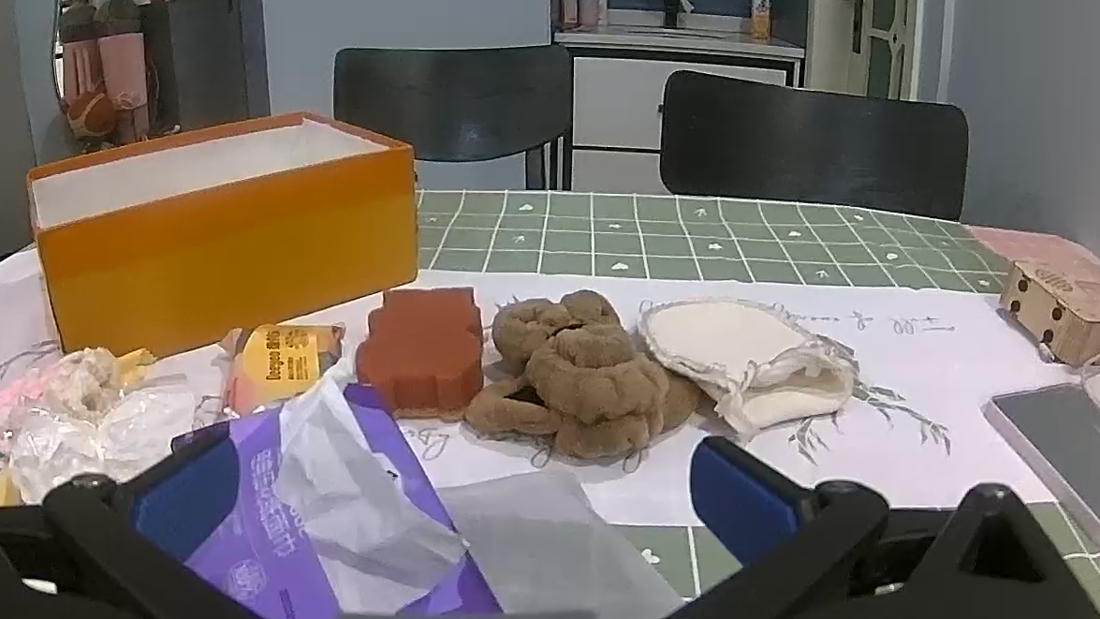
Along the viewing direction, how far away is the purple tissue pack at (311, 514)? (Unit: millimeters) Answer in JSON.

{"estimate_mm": 211}

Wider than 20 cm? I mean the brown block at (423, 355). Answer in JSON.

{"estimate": false}

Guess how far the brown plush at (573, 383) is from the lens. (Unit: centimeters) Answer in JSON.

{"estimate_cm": 36.2}

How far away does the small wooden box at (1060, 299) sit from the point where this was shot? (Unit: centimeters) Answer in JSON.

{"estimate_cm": 41.7}

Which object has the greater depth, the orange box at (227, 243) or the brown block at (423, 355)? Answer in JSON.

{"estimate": "orange box"}

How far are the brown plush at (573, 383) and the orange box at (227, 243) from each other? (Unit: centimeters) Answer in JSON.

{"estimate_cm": 26.7}

